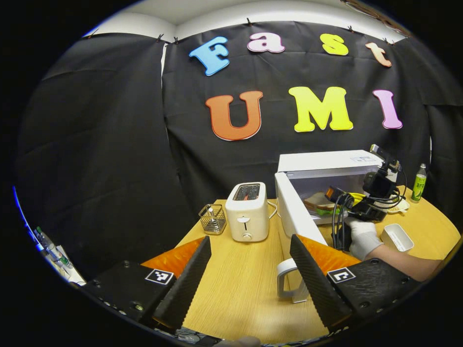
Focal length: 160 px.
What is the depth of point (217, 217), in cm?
54.4
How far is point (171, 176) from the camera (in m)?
0.81
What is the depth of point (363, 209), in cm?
26.3
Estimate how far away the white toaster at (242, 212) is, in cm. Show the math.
Actual size ≈ 12.5 cm
Edge pixels: (226, 214), (267, 210)
Apparent size = √((267 − 226)² + (214 − 210)²) = 41 px
Depth = focal length × actual size / apparent size = 160 × 12.5 / 41 = 48.8 cm
